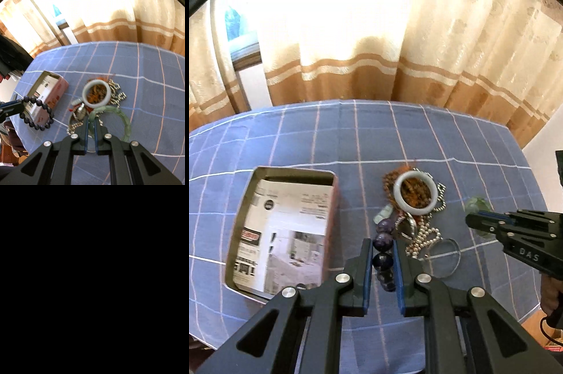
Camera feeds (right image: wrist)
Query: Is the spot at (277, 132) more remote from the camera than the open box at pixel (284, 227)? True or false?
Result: True.
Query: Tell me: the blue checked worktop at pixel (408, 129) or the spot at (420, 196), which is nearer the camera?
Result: The spot at (420, 196).
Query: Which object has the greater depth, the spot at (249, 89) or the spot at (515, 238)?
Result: The spot at (249, 89).
